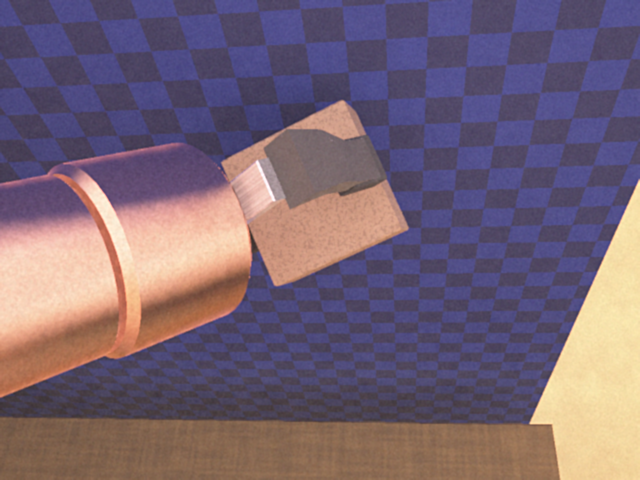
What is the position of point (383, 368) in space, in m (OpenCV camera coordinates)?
(0.057, 0.115, 0.592)

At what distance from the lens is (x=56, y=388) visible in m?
0.675

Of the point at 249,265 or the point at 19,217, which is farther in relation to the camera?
the point at 249,265

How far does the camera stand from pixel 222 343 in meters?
0.567

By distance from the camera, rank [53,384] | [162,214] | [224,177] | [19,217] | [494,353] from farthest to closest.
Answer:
[53,384] > [494,353] > [224,177] > [162,214] > [19,217]

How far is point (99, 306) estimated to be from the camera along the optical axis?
20.5cm

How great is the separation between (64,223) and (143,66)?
0.140m

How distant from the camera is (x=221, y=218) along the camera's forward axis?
0.759 feet

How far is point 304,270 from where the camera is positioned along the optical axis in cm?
29.7

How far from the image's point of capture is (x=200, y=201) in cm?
22.8

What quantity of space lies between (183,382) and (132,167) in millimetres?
455

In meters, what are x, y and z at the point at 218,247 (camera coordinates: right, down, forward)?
(-0.035, 0.003, 0.230)

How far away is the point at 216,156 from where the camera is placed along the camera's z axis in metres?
0.367

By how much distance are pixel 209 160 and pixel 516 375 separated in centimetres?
43.6

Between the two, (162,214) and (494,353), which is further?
(494,353)

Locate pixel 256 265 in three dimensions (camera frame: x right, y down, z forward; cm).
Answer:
(-4.4, 1.8, 46.0)

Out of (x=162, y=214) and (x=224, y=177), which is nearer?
(x=162, y=214)

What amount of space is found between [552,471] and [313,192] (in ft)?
1.319

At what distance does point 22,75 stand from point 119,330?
17.2 cm

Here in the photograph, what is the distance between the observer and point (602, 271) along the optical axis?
1291 millimetres

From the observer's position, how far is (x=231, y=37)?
0.983ft

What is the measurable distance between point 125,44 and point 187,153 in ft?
0.316

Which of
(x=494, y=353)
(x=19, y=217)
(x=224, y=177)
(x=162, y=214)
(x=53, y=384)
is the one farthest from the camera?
(x=53, y=384)
